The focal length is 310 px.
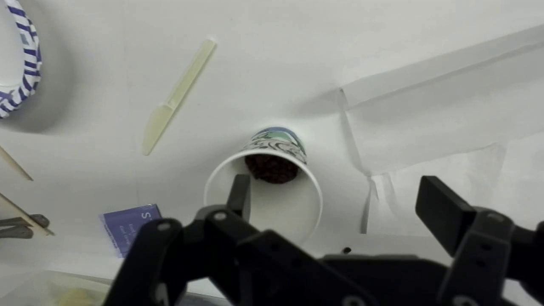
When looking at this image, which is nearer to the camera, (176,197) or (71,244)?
(176,197)

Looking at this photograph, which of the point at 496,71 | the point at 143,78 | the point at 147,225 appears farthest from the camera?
the point at 143,78

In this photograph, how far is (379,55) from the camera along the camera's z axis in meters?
0.288

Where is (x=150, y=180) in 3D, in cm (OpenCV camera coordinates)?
(-14.4, 3.0, 36.2)

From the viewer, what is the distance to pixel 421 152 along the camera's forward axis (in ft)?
1.034

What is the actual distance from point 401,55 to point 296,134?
0.123 meters

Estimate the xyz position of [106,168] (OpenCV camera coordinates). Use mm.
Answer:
(-194, 17, 362)

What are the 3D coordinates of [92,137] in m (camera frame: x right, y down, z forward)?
(-0.203, -0.019, 0.349)

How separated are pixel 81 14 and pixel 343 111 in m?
0.272

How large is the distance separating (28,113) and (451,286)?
0.422 meters

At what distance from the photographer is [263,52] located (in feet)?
0.977

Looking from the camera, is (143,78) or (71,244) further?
(71,244)

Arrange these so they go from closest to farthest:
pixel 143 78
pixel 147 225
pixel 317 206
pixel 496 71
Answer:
pixel 147 225 < pixel 317 206 < pixel 496 71 < pixel 143 78

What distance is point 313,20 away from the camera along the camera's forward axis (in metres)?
0.283

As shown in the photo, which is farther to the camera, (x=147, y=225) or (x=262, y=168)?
(x=262, y=168)

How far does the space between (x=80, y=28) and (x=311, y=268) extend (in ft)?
1.110

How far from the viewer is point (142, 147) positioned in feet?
1.140

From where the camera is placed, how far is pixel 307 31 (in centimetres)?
28.7

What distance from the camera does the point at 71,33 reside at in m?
0.310

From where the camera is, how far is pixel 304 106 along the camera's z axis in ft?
1.026

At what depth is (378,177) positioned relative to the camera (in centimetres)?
33.2

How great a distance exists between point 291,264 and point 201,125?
0.876 feet

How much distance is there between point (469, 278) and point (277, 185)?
25.8cm
